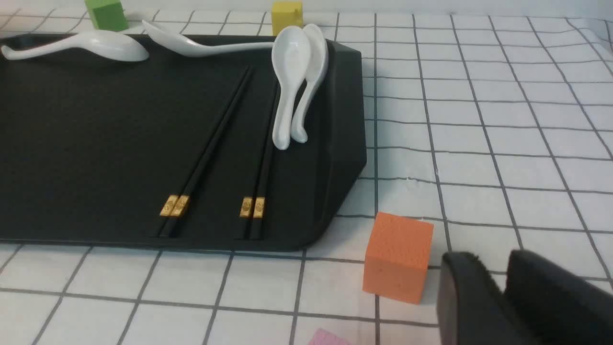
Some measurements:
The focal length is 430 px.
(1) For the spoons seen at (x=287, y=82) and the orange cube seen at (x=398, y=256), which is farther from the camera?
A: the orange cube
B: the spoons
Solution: B: the spoons
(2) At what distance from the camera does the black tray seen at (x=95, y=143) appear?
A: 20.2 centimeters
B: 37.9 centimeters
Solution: B: 37.9 centimeters
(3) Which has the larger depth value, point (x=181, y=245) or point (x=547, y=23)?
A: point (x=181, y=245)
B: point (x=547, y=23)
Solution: B: point (x=547, y=23)
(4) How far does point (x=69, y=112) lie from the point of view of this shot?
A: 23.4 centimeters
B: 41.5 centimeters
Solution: B: 41.5 centimeters
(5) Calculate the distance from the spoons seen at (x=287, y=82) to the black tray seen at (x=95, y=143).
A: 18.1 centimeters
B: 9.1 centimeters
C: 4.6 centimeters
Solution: A: 18.1 centimeters
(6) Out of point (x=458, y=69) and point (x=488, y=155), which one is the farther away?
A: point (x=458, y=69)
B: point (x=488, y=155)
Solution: A: point (x=458, y=69)
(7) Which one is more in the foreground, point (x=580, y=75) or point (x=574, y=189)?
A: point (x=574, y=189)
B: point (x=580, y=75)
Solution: A: point (x=574, y=189)
